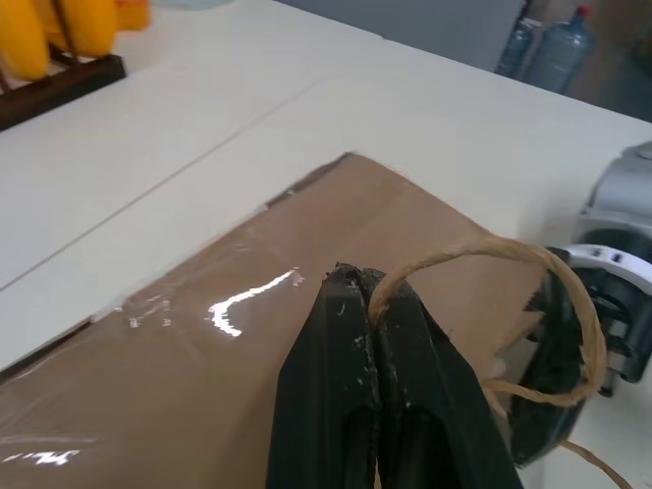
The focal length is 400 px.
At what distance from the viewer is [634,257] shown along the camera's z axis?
0.666 feet

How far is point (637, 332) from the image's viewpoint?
0.639 feet

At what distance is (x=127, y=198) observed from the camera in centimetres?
30.5

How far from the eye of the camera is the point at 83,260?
10.30 inches

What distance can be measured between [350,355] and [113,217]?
0.914 ft

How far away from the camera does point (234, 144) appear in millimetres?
362

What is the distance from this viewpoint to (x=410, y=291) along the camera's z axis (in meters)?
0.078

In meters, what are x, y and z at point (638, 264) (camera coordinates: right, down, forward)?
(0.157, 0.010, 0.200)

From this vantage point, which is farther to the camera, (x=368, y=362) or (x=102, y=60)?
(x=102, y=60)

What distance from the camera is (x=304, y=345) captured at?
0.069 m

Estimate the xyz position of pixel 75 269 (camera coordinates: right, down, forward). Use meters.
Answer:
(-0.161, 0.016, 0.256)

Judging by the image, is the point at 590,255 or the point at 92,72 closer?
the point at 590,255

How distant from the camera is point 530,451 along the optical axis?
16.7cm

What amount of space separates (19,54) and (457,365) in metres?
0.445

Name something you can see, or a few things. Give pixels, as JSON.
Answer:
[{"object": "twisted tan string handle", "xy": [495, 248]}]

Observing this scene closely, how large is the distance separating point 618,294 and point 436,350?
0.594ft
